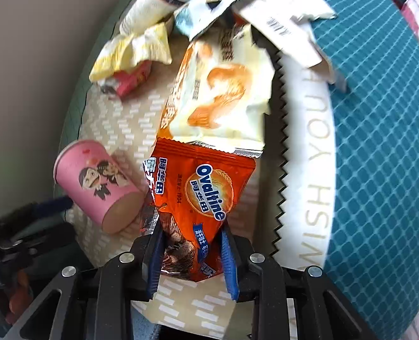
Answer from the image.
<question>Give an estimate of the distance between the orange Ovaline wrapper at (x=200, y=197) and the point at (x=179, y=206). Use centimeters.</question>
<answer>1.2</answer>
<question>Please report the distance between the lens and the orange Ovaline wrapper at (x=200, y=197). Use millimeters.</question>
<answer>97</answer>
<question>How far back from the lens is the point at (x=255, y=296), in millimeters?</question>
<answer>64</answer>
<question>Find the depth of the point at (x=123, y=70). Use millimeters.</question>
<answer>160</answer>
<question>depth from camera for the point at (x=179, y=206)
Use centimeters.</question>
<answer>9.7</answer>
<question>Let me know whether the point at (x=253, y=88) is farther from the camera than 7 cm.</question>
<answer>yes</answer>
